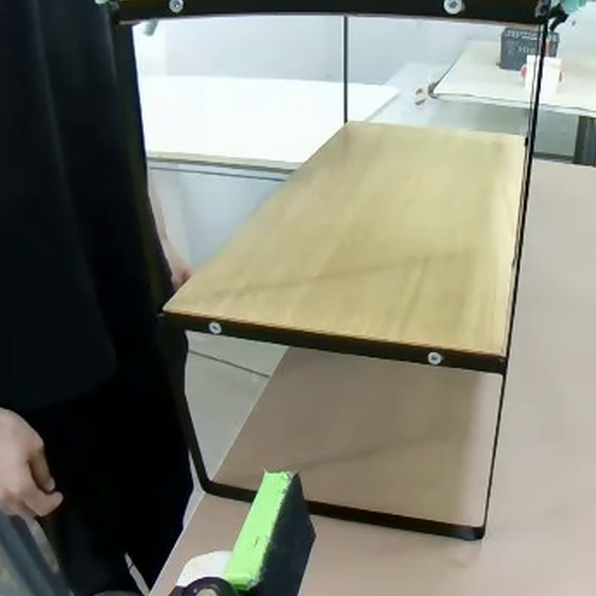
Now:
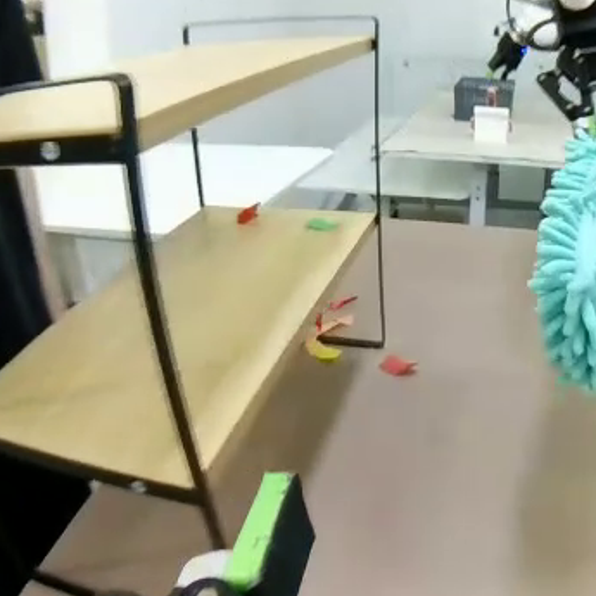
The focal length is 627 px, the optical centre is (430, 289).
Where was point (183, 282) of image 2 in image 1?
[372, 183]
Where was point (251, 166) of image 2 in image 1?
[322, 99]
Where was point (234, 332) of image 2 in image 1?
[453, 226]
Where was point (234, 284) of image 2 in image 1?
[425, 186]
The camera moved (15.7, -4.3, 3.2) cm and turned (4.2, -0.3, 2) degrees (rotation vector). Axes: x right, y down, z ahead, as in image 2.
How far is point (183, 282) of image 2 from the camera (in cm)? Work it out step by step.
In image 1: (372, 183)
Lens distortion: too large to triangulate
Depth ≈ 49.3 cm
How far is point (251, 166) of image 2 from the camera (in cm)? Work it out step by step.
In image 1: (322, 99)
Lens distortion: too large to triangulate
Depth ≈ 137.4 cm
